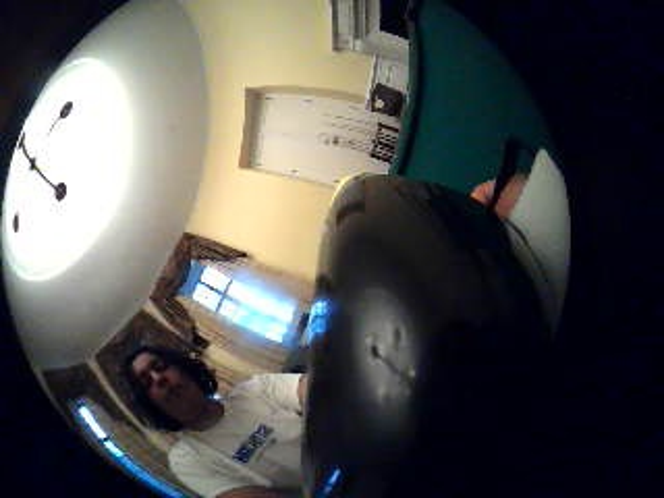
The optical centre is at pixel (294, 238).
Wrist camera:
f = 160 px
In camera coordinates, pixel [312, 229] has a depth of 2.53 m.
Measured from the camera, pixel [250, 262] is 2.62 m away.
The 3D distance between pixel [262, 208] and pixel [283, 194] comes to 0.44 m.
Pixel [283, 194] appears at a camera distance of 2.64 m.
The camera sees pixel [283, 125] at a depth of 2.38 m.
